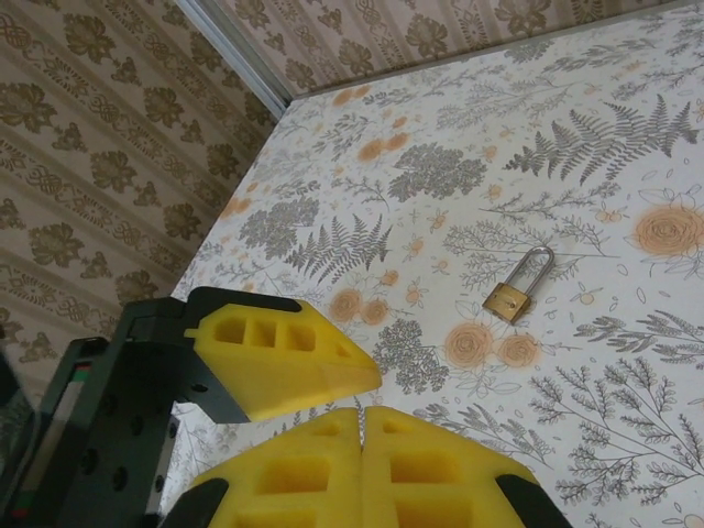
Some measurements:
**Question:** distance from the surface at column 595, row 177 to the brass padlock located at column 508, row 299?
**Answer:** 140 mm

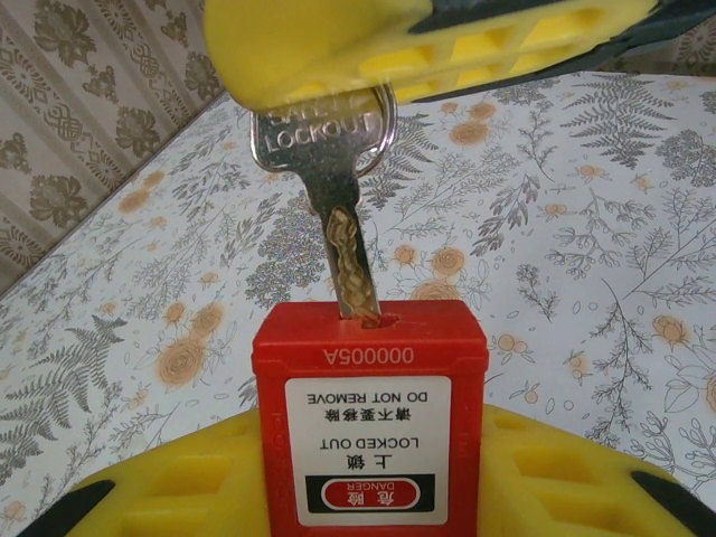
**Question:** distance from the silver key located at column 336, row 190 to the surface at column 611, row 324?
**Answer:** 297 mm

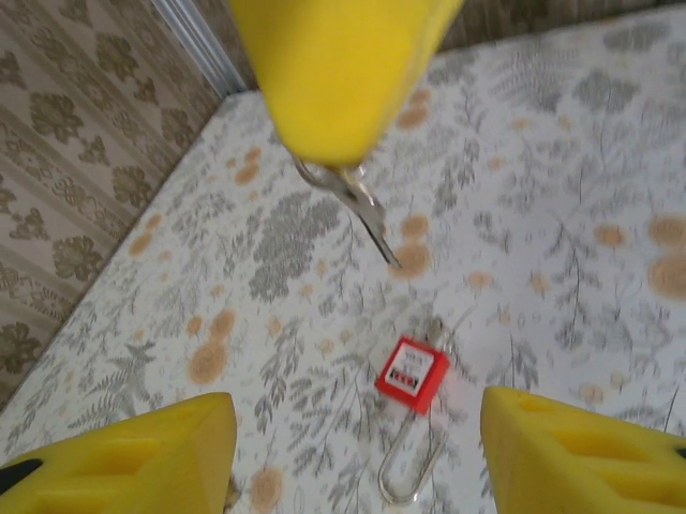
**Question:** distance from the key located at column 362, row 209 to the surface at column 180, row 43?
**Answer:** 799 mm

